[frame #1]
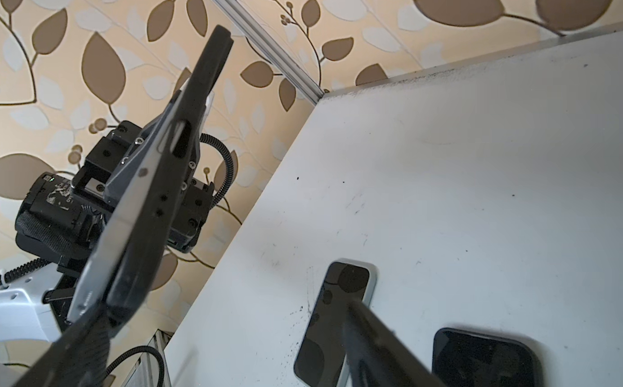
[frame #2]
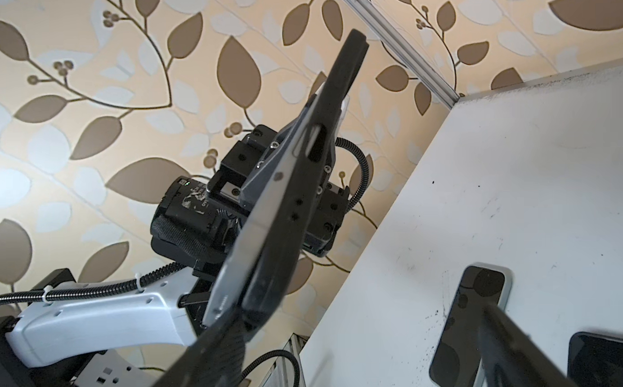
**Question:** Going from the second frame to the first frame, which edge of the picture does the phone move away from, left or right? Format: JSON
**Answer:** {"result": "right"}

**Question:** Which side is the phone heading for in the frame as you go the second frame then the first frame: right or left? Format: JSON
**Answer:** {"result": "left"}

